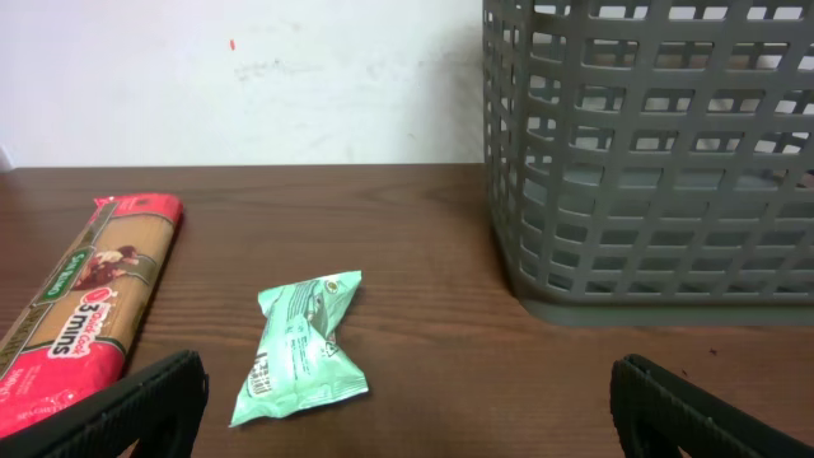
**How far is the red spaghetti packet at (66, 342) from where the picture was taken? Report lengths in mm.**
275 mm

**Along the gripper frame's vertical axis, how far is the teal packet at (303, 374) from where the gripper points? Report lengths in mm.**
118 mm down

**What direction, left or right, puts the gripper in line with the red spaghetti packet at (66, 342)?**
left

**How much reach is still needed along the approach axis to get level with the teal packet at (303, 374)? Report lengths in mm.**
116 mm

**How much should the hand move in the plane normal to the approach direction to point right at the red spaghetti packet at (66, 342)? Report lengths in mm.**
231 mm left; 118 mm down

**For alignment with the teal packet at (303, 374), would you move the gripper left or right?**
left

